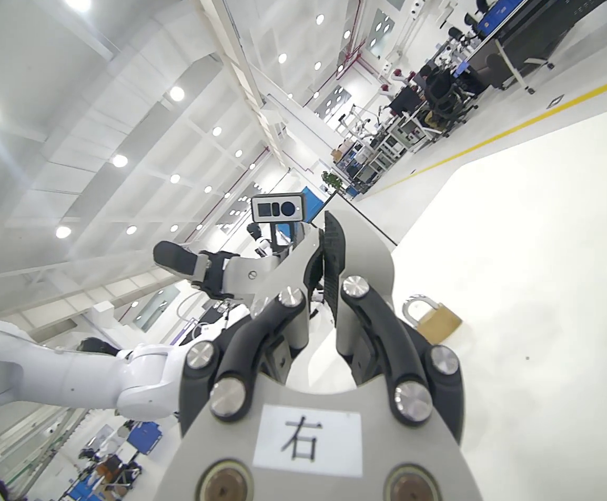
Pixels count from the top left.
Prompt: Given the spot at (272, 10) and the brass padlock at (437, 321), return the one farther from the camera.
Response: The spot at (272, 10).

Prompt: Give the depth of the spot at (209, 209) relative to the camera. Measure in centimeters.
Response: 623.8 centimeters.

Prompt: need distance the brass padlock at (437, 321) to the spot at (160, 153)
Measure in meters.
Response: 4.625 meters.

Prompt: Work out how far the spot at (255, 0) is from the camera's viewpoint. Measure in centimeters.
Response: 296.5 centimeters.

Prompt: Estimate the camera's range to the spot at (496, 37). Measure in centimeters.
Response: 206.0 centimeters.

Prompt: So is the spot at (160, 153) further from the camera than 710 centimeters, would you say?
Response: No.

